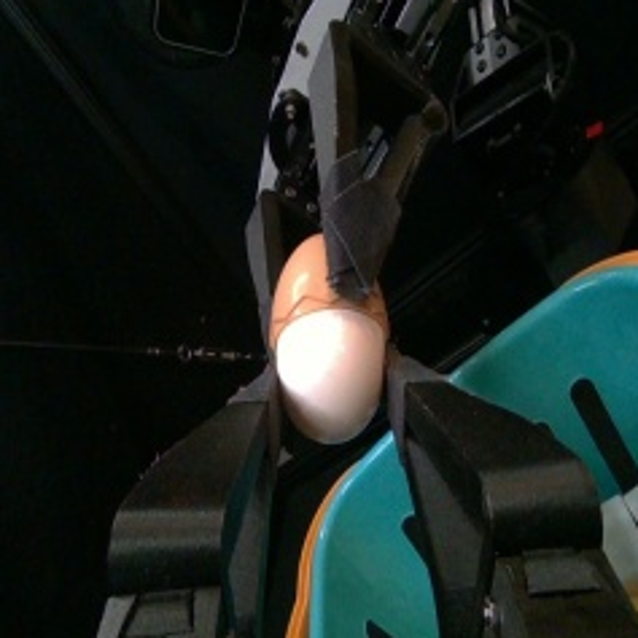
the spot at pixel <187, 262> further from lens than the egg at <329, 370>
Yes
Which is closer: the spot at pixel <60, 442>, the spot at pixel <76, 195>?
spot at pixel <60, 442>
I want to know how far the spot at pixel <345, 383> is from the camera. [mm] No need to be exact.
124
